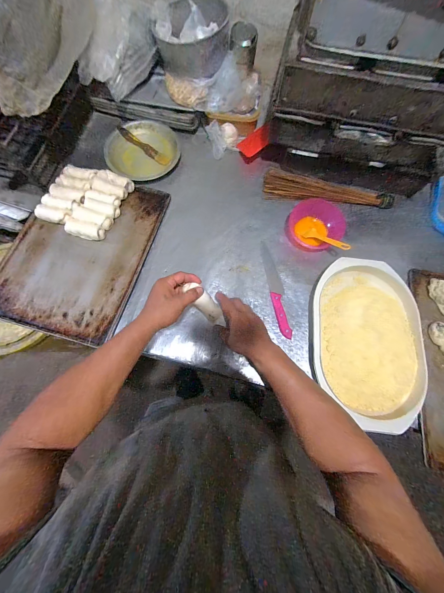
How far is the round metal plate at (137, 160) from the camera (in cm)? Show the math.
Endpoints: (103, 151), (180, 151)
True size ≈ 23.1 cm
Size in the image = 180 - 103 = 77 px
Focal length ≈ 230 px
Distance = focal length * true size / size in the image = 230 * 23.1 / 77 = 69.0 cm
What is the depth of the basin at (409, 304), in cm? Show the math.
Endpoints: (368, 259), (368, 432)
True size ≈ 40.6 cm
Size in the image = 432 - 259 = 173 px
Distance = focal length * true size / size in the image = 230 * 40.6 / 173 = 54.0 cm
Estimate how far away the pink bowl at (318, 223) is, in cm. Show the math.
Endpoints: (285, 226), (346, 226)
True size ≈ 16.2 cm
Size in the image = 346 - 285 = 61 px
Distance = focal length * true size / size in the image = 230 * 16.2 / 61 = 61.1 cm
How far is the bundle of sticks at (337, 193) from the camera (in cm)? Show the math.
Endpoints: (262, 181), (394, 200)
True size ≈ 38.6 cm
Size in the image = sqrt((394 - 262)^2 + (200 - 181)^2) = 133 px
Distance = focal length * true size / size in the image = 230 * 38.6 / 133 = 66.8 cm
